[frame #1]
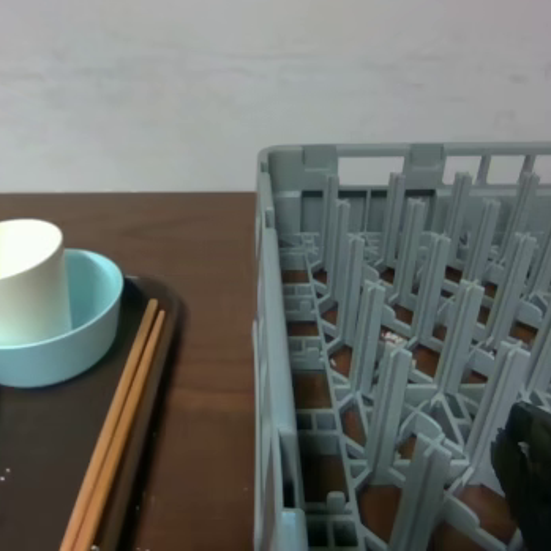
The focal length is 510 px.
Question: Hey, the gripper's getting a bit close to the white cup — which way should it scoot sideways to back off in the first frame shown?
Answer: Right.

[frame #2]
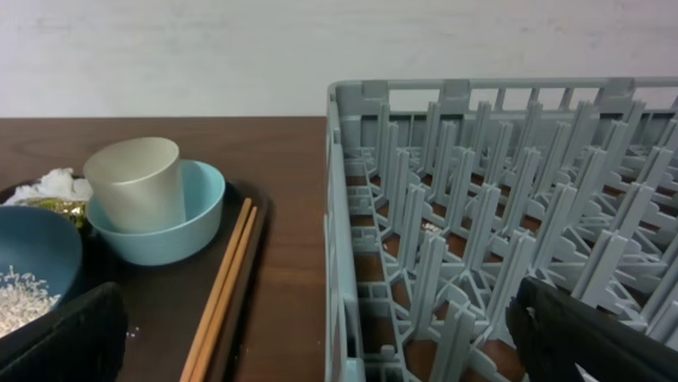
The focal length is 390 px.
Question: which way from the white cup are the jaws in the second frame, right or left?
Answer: Right.

